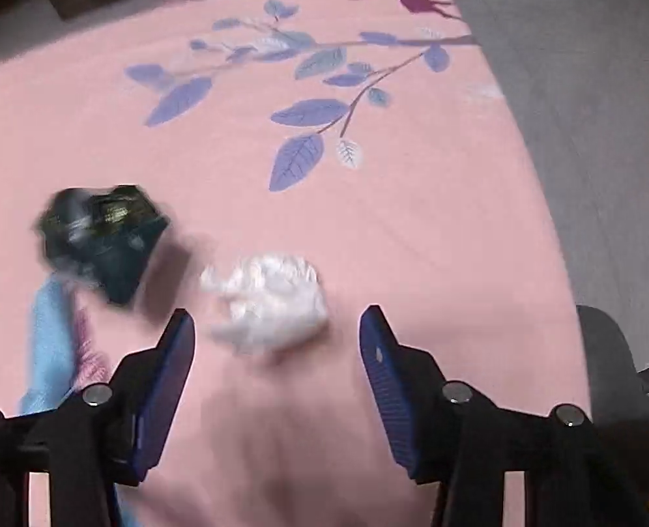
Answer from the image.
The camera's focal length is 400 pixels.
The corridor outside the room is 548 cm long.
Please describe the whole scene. A pair of black gripper jaws reaches in from the bottom of the view over a pink cloth-like surface decorated with bluish-purple leaves on branches. A crumpled white object lies near the middle, with a shiny dark green object and some light blue and pink material to the left. A grey floor is visible beyond the edge of the pink surface.
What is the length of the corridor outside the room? The corridor outside the room is 548 cm long.
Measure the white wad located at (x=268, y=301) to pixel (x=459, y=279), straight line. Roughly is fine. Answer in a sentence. Taking depth into account, the white wad located at (x=268, y=301) and pixel (x=459, y=279) are 4in apart.
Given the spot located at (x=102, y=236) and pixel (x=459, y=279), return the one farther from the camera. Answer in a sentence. Looking at the spot located at (x=102, y=236) and pixel (x=459, y=279), the one further back is pixel (x=459, y=279).
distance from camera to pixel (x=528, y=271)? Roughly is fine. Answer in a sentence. Seen from the camera, pixel (x=528, y=271) lies at a depth of 7in.
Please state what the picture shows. The picture shows two dark gripper jaws over a pink surface with a leaf pattern, on which lie a crumpled white item, a dark green item and some blue and pink material.
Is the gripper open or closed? The gripper is open.
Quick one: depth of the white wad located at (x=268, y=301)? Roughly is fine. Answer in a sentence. The white wad located at (x=268, y=301) has a depth from the camera of 6in.
